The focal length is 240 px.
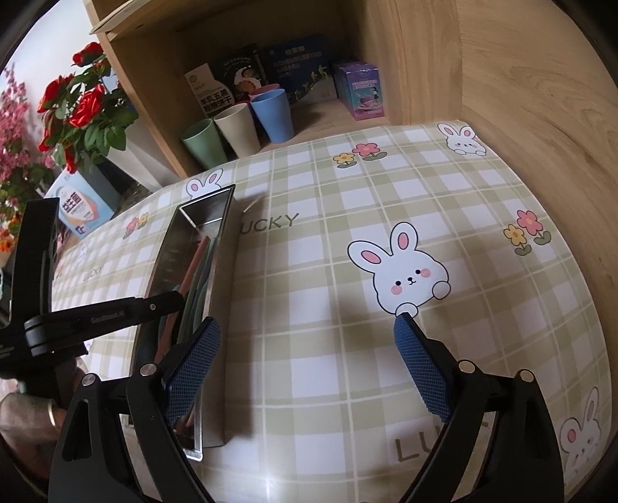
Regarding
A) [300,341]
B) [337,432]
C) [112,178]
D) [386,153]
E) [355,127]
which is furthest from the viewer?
[112,178]

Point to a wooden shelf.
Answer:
(417, 58)

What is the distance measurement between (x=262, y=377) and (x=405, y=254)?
0.542ft

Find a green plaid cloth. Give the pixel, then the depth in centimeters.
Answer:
(309,340), 18.4 centimeters

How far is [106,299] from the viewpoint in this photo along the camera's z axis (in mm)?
292

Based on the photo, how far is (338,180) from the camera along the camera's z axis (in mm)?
293

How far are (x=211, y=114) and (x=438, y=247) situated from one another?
22.44 inches

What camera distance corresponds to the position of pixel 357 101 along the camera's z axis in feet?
1.31

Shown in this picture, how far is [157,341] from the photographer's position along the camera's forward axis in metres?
0.20

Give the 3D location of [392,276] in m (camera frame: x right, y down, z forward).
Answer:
(0.077, 0.017, 0.199)

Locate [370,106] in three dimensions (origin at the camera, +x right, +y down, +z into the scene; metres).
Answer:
(0.135, -0.307, 0.406)

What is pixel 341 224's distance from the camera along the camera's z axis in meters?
0.25

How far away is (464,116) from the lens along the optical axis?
30.8 cm

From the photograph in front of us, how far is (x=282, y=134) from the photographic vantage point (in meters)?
0.43

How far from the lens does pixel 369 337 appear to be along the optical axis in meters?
0.17

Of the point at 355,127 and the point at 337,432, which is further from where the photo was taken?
the point at 355,127

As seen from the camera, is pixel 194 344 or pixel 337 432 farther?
pixel 337 432

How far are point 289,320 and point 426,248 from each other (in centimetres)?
14.1

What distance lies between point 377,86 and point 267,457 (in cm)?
56.9
